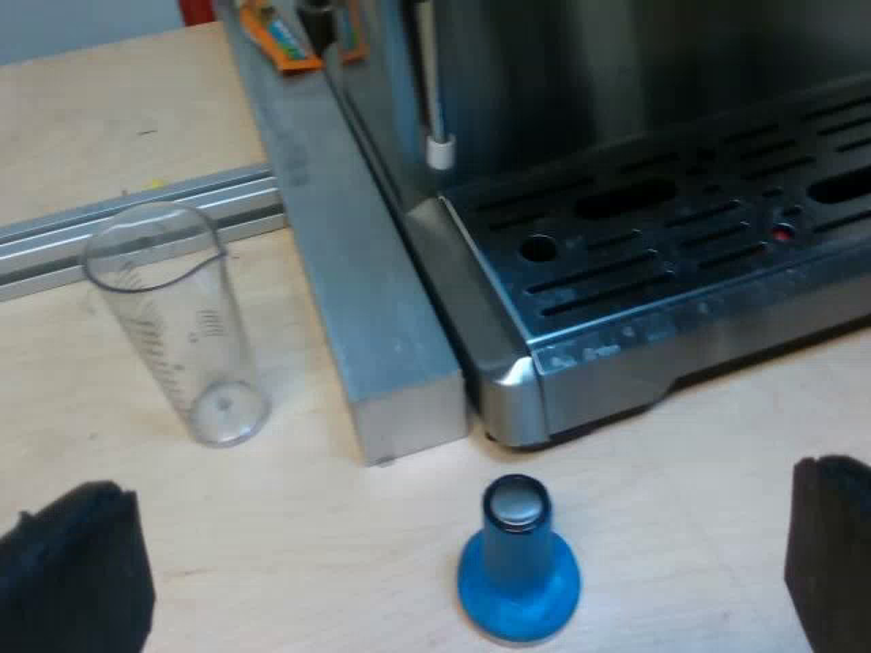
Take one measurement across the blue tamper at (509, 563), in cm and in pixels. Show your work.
Actual size ≈ 4.7 cm
Edges: (458, 585), (565, 540)
Size in the image = √((565 − 458)² + (585 − 540)²) = 116 px
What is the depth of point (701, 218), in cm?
40.6
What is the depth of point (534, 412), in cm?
36.2
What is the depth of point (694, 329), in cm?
36.7
